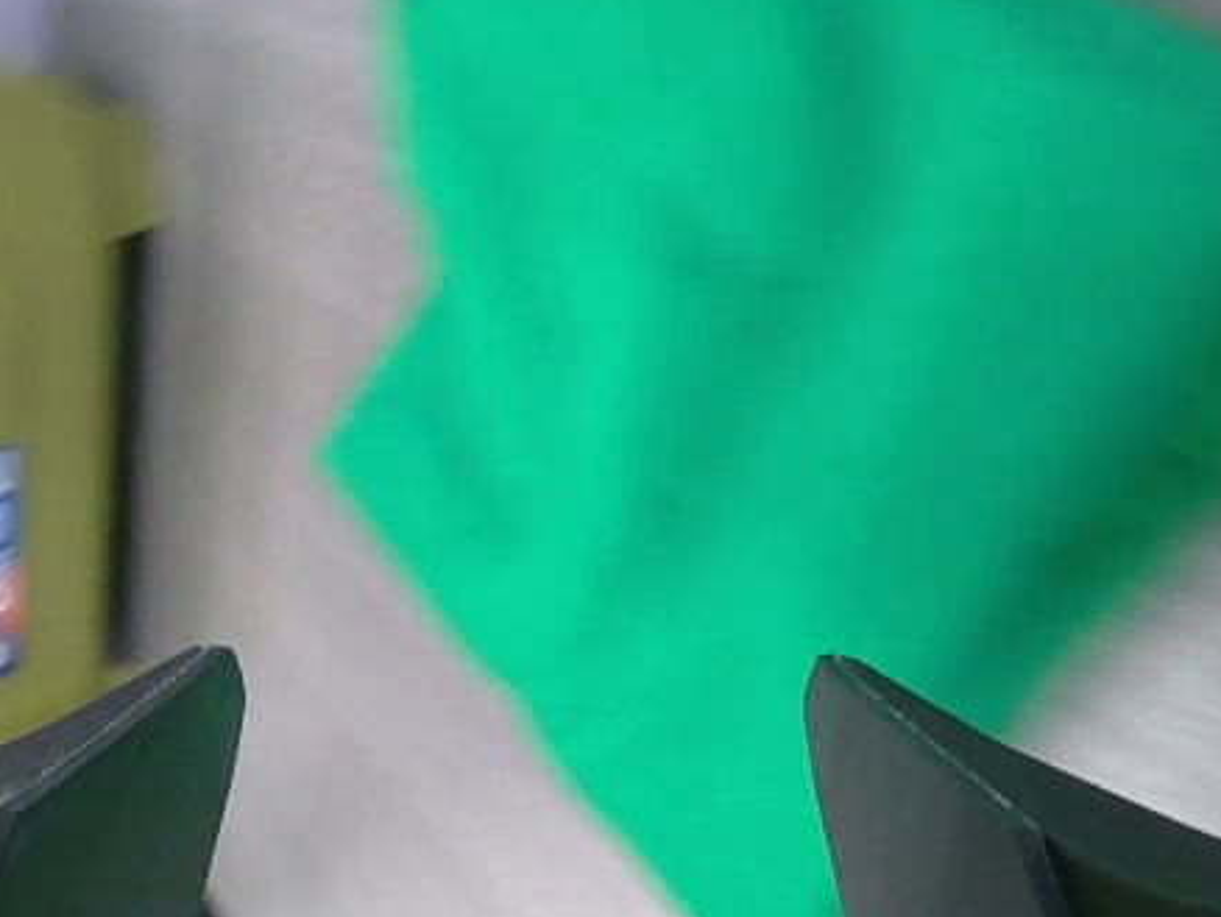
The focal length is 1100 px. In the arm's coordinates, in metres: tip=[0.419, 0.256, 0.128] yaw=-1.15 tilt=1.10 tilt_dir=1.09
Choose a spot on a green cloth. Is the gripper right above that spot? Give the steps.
Green cloth: at (887, 266)
Where the gripper would land: (888, 608)
Offset right in the image ≈ -0.001 m
Offset up in the image ≈ 0.063 m
Image right, in the arm's axes = (cos(yaw), sin(yaw)) = (cos(-1.15), sin(-1.15)) = (0.408, -0.913)
Image up, in the arm's axes = (-sin(yaw), cos(yaw)) = (0.913, 0.408)
Move = offset right × image right + offset up × image up = -0.001 × (0.408, -0.913) + 0.063 × (0.913, 0.408) = (0.057, 0.027) m
Goal = tip + move = (0.419, 0.256) + (0.057, 0.027) = (0.476, 0.283) m
Length of the move = √(0.057² + 0.027²) = 0.063 m
Lined up (within 0.02 m)? 0.063 ≥ 0.02, so no
